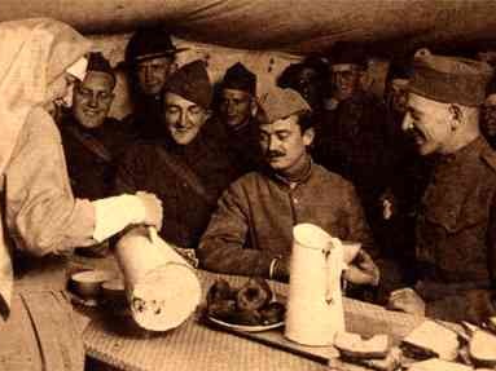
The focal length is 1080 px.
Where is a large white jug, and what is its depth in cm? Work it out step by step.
Position in the image: (315, 287)
Edge pixels: (314, 344), (315, 225)
Span in the image = sqrt((315 - 314)^2 + (344 - 225)^2) = 119 px
Actual span: about 30.0 cm
Depth = focal length * actual span / span in the image = 1080 * 30.0 / 119 = 272.3 cm
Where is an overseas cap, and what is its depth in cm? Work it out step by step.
Position in the image: (450, 79)
Edge pixels: (412, 73), (486, 84)
Span in the image = sqrt((486 - 412)^2 + (84 - 73)^2) = 75 px
Actual span: about 22.1 cm
Depth = focal length * actual span / span in the image = 1080 * 22.1 / 75 = 318.2 cm
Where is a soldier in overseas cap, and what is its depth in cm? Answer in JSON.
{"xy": [473, 210], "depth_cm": 319.5}
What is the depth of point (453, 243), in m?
3.224
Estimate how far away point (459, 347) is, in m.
2.716
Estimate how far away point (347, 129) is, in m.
4.287
